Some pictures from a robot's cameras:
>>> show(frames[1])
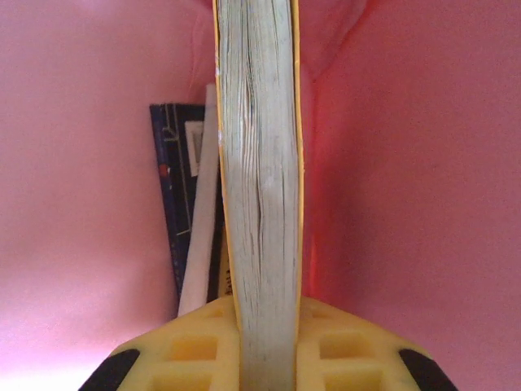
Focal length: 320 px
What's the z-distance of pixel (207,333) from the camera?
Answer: Roughly 7.1 centimetres
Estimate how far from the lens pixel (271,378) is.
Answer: Roughly 6.7 centimetres
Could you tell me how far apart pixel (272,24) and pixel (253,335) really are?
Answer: Roughly 6.4 centimetres
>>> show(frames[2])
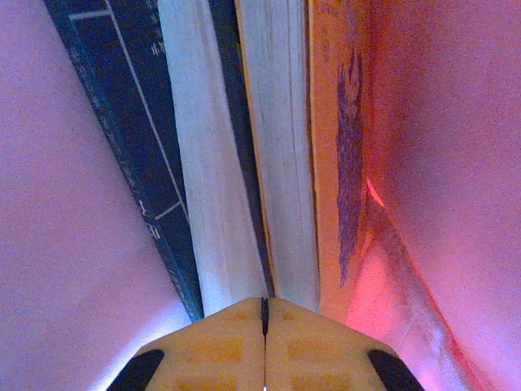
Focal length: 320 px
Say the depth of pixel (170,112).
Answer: Roughly 8.4 centimetres
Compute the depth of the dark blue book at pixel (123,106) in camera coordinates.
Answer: Roughly 7.7 centimetres
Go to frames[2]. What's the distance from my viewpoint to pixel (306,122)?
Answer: Roughly 8.1 centimetres
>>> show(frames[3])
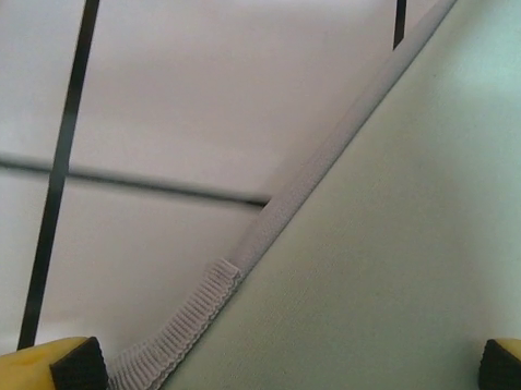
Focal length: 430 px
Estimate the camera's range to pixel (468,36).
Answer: Roughly 10.7 centimetres
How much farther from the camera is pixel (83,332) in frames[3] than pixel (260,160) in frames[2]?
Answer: 3.1 centimetres
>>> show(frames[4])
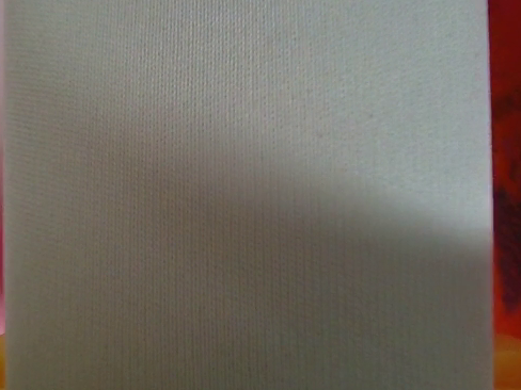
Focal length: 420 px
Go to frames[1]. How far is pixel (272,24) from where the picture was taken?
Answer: Roughly 6.4 centimetres
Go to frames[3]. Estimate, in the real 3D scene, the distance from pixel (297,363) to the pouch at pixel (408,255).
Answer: Roughly 3.5 centimetres
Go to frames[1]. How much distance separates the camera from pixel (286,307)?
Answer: Roughly 6.8 centimetres
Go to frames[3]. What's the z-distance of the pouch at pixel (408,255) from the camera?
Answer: Roughly 9.7 centimetres
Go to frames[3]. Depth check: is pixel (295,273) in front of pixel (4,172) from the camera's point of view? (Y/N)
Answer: Y
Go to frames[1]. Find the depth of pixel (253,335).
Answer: Roughly 6.7 centimetres
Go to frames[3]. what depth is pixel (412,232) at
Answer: Roughly 9.8 centimetres
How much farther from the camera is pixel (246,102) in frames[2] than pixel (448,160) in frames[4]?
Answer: 2.6 centimetres
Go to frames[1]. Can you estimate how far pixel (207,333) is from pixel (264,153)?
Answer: Roughly 4.1 centimetres
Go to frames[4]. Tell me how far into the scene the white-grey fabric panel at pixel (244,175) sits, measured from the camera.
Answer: Roughly 5.4 centimetres
